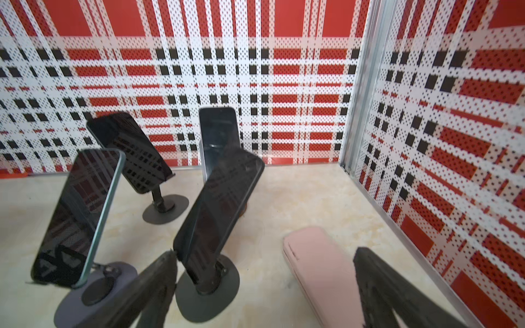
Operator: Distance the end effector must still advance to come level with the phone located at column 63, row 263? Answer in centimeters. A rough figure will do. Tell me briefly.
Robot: I'd say 7 centimetres.
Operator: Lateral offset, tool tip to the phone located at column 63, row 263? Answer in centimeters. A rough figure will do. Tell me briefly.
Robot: 22 centimetres to the left or so.
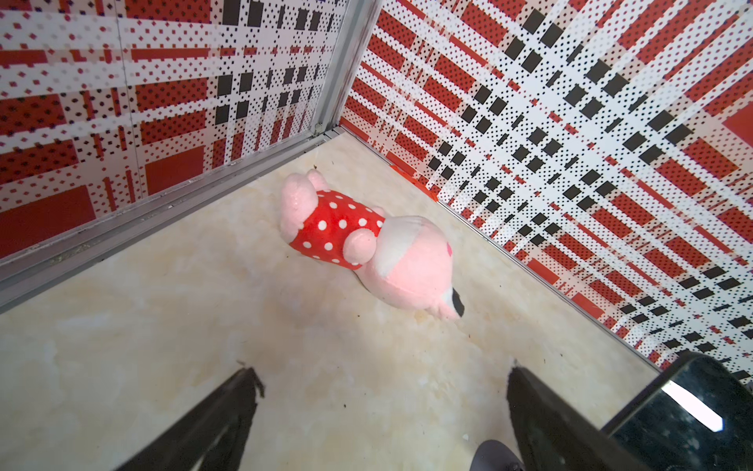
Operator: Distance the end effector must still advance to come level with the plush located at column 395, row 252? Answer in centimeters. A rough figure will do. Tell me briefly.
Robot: I'd say 14 centimetres.
